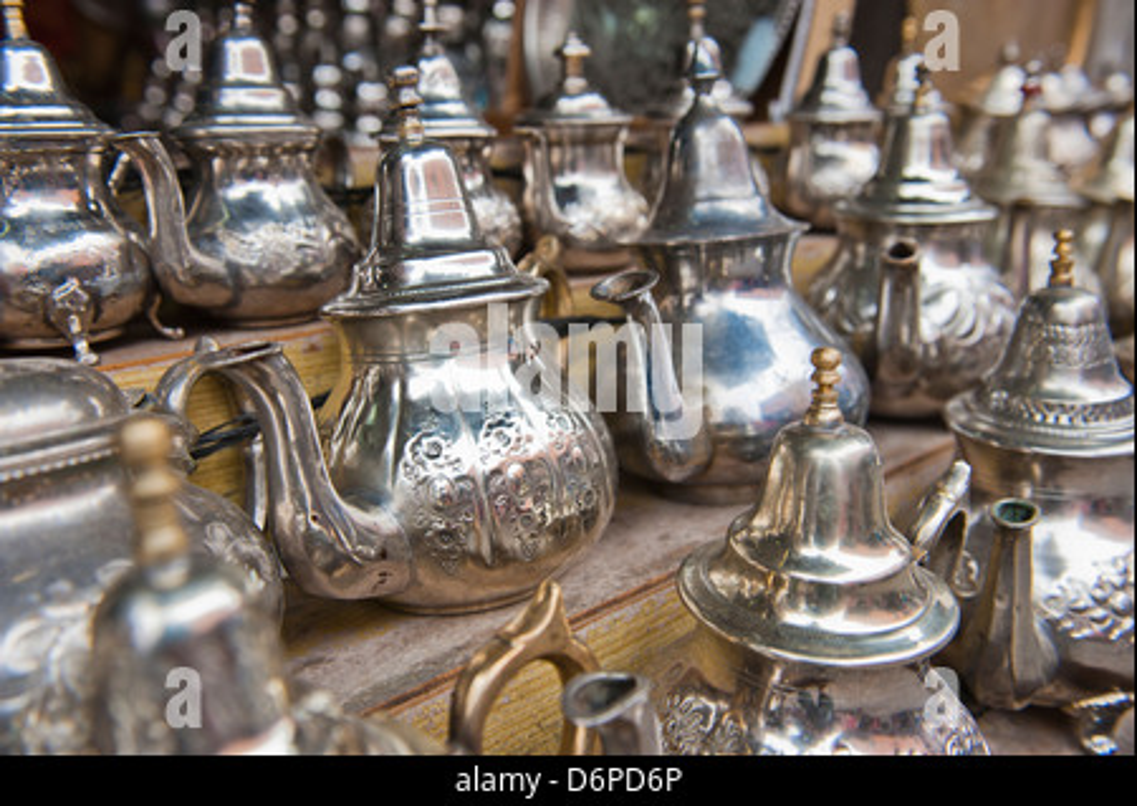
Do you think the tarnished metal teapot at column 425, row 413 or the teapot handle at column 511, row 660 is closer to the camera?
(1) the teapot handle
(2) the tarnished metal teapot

(1)

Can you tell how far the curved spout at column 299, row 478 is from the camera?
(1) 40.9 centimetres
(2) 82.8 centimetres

(1)

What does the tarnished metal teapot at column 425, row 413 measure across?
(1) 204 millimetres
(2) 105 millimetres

(1)

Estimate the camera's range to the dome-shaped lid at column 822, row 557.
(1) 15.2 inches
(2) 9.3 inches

(1)

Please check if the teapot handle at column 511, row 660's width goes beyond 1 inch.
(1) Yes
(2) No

(1)

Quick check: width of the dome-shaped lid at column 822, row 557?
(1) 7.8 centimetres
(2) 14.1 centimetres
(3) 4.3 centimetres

(1)

